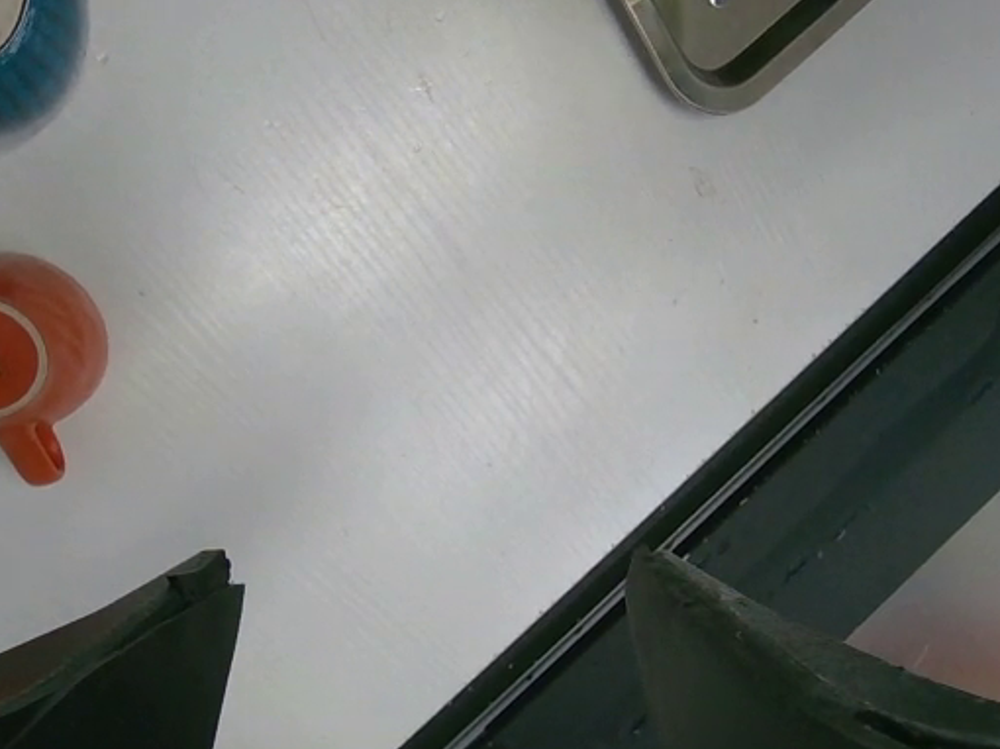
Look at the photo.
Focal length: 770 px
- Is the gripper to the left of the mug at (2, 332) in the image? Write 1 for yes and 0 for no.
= 0
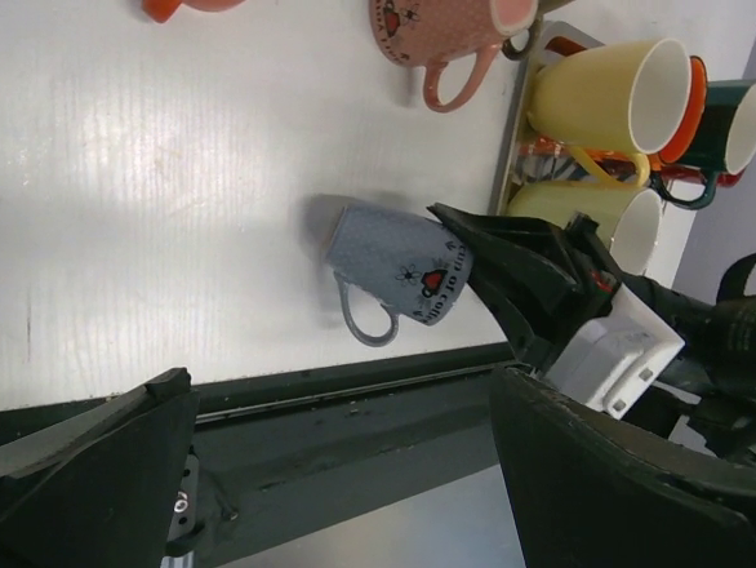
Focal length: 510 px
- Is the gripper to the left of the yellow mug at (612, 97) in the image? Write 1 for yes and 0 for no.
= 1
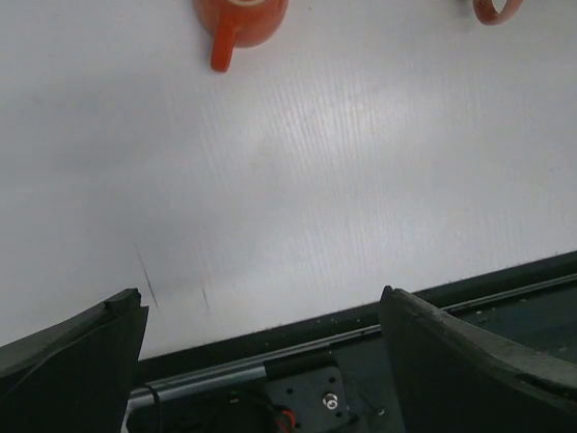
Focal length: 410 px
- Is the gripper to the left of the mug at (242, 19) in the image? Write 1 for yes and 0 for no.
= 0
